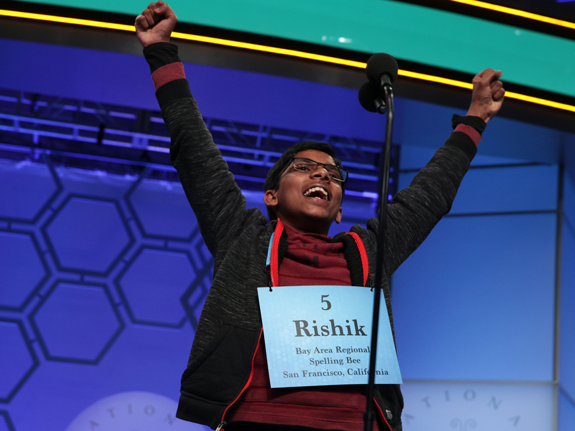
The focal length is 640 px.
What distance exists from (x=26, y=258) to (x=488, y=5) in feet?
12.6

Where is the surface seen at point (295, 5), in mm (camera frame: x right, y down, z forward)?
(34, -907, 2745)

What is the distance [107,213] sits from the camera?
5138mm

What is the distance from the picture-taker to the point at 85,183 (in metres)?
5.21

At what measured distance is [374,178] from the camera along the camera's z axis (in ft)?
17.0

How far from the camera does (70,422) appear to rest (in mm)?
4610

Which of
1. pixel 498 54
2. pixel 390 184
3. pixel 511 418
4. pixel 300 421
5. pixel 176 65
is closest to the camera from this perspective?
pixel 300 421

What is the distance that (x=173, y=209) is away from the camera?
17.2 ft

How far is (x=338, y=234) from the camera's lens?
4.89 feet

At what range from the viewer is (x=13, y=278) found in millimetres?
4881

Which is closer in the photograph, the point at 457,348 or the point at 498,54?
the point at 498,54

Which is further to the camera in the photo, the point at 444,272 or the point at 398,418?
the point at 444,272

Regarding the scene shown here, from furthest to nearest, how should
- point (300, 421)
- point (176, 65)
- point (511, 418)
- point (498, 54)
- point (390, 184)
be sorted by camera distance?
point (390, 184)
point (511, 418)
point (498, 54)
point (176, 65)
point (300, 421)

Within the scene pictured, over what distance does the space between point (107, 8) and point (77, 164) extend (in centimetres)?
276

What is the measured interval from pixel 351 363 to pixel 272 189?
0.53 m

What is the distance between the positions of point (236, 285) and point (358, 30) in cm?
180

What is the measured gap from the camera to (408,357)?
4094mm

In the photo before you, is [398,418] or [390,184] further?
[390,184]

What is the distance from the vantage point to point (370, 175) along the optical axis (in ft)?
17.0

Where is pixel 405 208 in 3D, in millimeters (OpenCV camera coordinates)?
(283, -18, 1536)

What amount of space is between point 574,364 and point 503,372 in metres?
0.60

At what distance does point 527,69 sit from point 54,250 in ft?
12.1

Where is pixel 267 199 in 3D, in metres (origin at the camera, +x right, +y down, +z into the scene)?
(-0.05, -0.04, 1.61)
